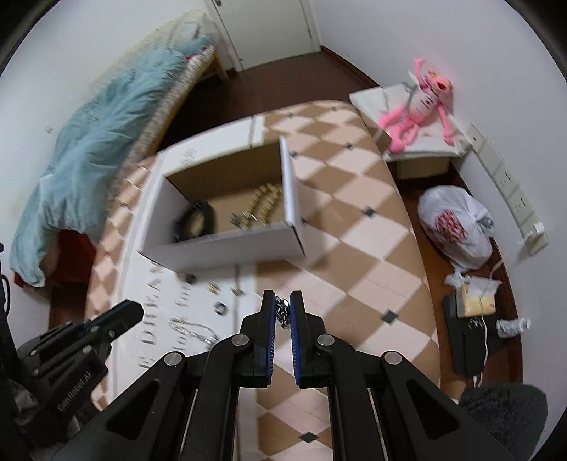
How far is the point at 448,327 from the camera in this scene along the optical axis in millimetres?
475

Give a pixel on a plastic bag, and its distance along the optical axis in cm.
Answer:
(456, 227), 44.1 cm

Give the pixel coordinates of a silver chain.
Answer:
[282, 314]

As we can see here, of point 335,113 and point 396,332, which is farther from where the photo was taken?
point 335,113

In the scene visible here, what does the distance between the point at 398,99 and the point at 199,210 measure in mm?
884

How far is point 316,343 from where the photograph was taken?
74mm

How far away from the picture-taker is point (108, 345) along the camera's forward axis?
0.103m

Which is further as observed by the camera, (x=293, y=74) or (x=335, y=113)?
(x=293, y=74)

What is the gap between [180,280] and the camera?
0.870ft

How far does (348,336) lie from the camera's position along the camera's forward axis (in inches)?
7.44

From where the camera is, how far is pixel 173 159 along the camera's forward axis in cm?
40.8

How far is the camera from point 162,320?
0.245m

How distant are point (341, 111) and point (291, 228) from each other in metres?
0.296

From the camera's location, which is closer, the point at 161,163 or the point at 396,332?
the point at 396,332

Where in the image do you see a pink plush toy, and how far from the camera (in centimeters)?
(418, 106), 54.7 centimeters

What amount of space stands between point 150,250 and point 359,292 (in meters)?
0.223

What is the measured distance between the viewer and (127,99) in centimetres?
56.3

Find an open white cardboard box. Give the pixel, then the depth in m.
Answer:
[227,248], 0.209 m

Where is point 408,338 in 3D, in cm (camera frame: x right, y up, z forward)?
(12.2, -9.4, 17.0)

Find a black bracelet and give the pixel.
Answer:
[194, 221]

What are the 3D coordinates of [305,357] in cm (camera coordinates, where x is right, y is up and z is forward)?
(0.8, -4.1, 6.9)

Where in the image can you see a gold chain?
(263, 205)

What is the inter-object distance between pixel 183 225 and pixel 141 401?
0.273 meters
